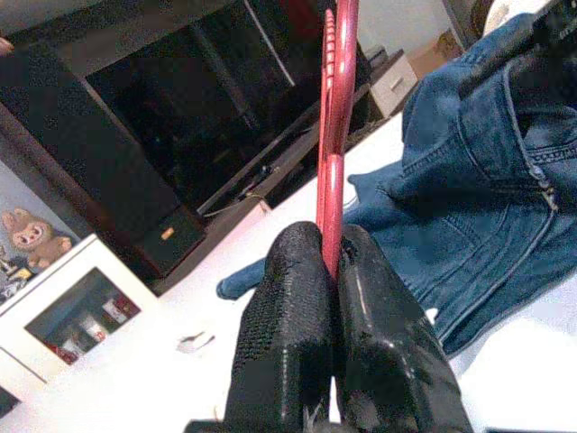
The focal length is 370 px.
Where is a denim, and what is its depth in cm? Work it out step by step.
Position in the image: (470, 216)
Edges: (417, 89), (554, 286)
Size in the image = √((554 - 417)² + (286 - 89)²) = 240 px
Actual size ≈ 20.1 cm
Depth = focal length · actual size / size in the image = 370 · 20.1 / 240 = 31.0 cm
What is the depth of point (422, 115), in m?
0.338
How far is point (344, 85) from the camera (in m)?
0.078
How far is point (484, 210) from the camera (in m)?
0.309
